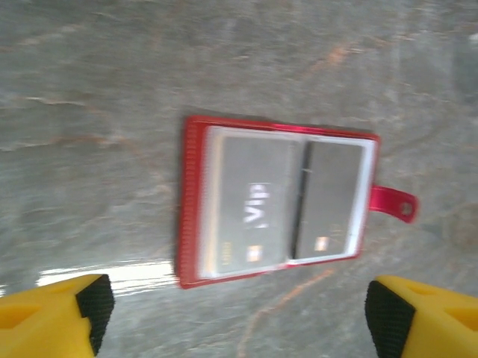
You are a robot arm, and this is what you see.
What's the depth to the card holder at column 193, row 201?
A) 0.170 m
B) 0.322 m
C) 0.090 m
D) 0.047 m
A)
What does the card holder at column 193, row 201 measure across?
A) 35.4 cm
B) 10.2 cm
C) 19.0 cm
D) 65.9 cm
B)
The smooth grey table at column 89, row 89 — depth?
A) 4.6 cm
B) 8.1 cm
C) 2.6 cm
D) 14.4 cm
D)
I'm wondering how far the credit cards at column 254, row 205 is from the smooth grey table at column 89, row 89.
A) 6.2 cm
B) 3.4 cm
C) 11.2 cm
C)
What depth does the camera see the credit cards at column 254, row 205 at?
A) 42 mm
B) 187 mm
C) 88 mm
B)
